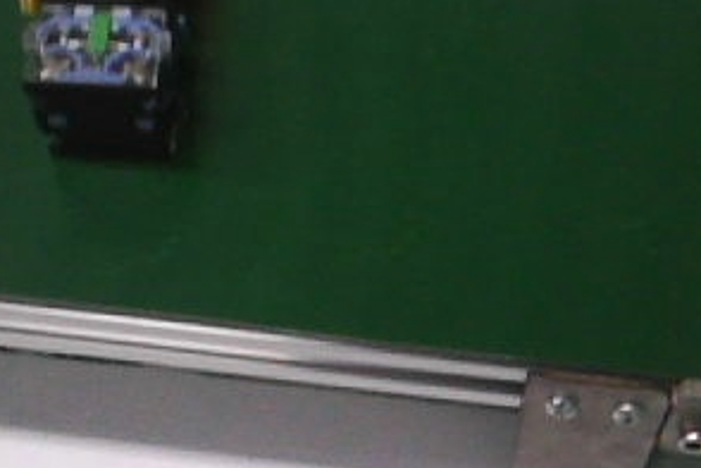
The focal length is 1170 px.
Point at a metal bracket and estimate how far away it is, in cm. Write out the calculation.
Pixel: (587, 428)
Opposite edges: (518, 432), (652, 451)
Span in pixels = √((652 - 518)² + (451 - 432)²) = 135 px
True span ≈ 3.3 cm
Distance = focal length · true span / span in pixels = 1170 · 3.3 / 135 = 28.6 cm
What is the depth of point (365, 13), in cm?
32.8
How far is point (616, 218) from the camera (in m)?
0.29
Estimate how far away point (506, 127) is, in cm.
30.6
